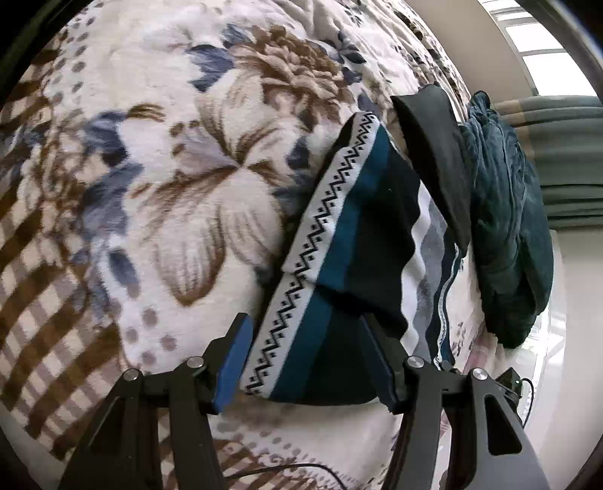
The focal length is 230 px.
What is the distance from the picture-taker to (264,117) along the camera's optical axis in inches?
6.18

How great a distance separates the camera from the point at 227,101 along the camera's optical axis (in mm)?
138

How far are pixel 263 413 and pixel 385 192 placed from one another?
204mm

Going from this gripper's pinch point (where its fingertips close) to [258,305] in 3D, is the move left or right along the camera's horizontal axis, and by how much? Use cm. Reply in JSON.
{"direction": "left", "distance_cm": 3.1}

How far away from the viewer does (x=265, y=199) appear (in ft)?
0.526

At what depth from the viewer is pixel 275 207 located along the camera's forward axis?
16.5 centimetres

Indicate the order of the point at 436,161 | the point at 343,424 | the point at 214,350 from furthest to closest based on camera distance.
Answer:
the point at 436,161
the point at 343,424
the point at 214,350

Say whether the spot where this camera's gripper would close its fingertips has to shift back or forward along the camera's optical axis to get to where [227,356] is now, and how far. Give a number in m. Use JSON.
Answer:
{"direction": "back", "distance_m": 0.052}

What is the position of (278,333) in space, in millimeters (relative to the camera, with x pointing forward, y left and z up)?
(136, 15, -47)

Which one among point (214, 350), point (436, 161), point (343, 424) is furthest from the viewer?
point (436, 161)

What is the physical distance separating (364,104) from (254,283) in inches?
9.89

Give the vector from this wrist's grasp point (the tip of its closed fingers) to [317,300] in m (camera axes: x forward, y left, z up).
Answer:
(0.013, -0.010, 0.007)

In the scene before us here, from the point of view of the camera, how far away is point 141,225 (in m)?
0.109

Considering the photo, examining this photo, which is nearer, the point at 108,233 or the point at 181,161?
the point at 108,233

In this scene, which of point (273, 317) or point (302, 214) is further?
point (302, 214)

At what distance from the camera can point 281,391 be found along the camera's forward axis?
0.129 meters

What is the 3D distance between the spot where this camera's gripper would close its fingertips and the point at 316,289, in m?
0.021

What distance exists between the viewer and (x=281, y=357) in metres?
0.132

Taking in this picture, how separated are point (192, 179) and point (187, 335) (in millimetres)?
98

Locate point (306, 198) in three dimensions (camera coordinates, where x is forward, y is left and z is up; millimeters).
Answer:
(182, -3, 47)

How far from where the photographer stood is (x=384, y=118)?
10.20 inches

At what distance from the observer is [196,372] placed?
2.67 inches

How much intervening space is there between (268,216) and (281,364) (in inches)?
3.97

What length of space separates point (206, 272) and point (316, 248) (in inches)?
2.80

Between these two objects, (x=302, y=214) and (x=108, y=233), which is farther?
(x=302, y=214)

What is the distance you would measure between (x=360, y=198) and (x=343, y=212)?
0.019 metres

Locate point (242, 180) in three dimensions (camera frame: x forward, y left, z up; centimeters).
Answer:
(14.9, 4.2, 5.3)
